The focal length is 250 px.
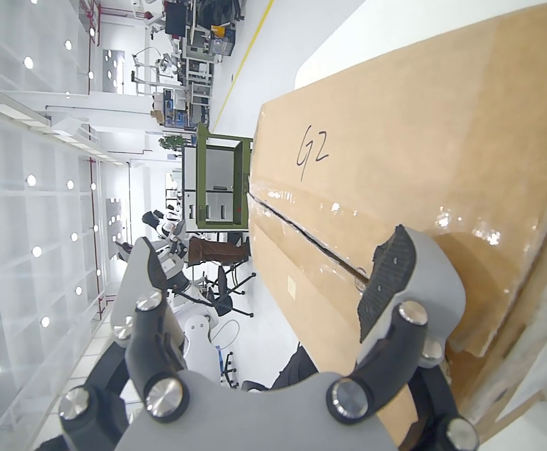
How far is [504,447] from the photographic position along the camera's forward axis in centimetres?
20.4

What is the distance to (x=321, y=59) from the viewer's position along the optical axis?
46.7cm

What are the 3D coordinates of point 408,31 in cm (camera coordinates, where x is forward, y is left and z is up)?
(29.8, -16.7, 24.2)

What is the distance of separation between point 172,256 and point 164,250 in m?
0.024

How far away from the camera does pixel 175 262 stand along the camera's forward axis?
0.507 m

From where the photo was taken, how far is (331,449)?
51 millimetres

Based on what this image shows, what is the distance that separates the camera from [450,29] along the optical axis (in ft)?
0.805

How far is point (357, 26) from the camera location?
38.2 cm

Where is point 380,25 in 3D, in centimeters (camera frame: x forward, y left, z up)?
(34.0, -15.0, 28.3)

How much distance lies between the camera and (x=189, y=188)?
1849mm

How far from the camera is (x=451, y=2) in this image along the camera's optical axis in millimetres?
240

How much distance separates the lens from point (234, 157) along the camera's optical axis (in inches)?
69.56

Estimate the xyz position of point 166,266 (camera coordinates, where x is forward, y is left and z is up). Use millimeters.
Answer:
(494, 228, -88)
